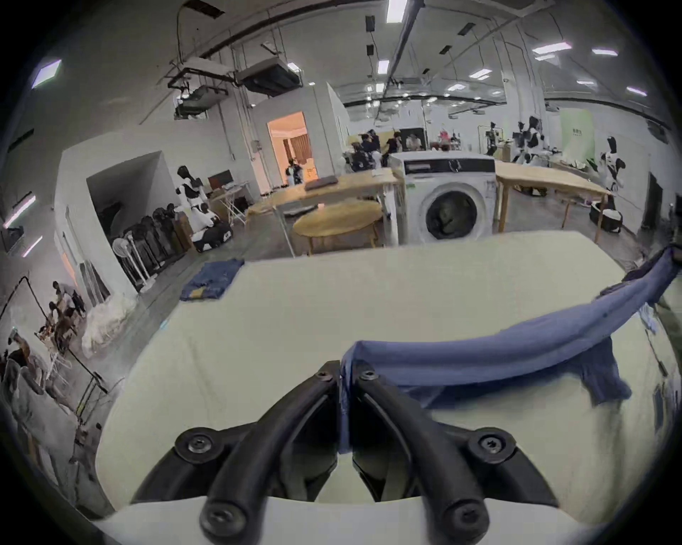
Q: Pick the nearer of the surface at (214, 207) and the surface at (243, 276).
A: The surface at (243, 276) is closer to the camera.
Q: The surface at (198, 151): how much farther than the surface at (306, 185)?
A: 2.30m.
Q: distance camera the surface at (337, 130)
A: The depth is 4.69m.
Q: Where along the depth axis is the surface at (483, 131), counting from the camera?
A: Maybe 4.32m.
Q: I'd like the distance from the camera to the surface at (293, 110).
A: Its depth is about 4.32m.
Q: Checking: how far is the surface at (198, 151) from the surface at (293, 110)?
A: I'd say 2.77m.
